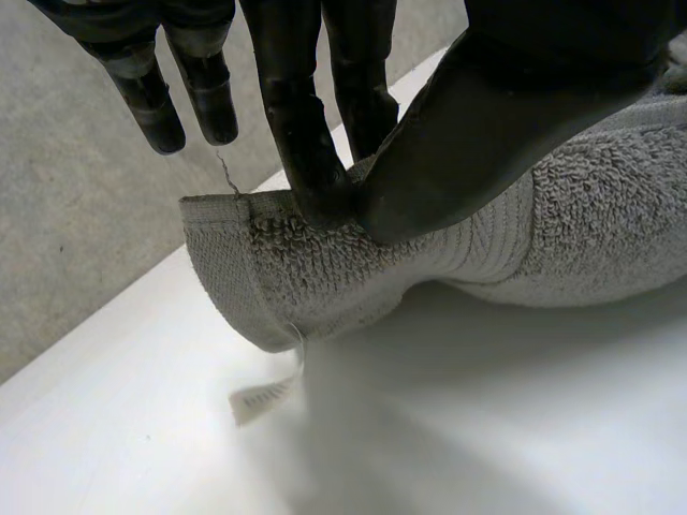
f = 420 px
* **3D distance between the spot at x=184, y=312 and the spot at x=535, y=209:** 0.41 metres
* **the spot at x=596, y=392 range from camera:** 0.18 metres
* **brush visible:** no
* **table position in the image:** x=483, y=430
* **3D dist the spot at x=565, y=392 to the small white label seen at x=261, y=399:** 0.19 metres
